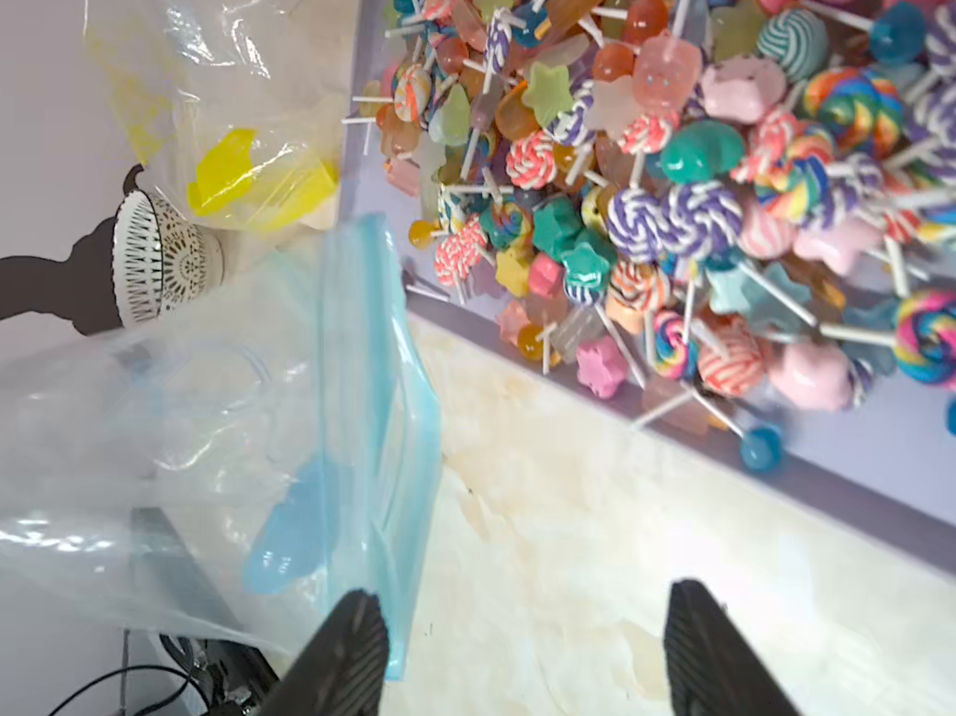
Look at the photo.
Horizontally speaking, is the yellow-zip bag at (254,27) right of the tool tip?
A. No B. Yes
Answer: A
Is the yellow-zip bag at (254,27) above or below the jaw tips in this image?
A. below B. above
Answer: B
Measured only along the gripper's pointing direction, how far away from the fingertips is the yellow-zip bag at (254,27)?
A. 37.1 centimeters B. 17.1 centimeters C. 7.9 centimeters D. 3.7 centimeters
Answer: A
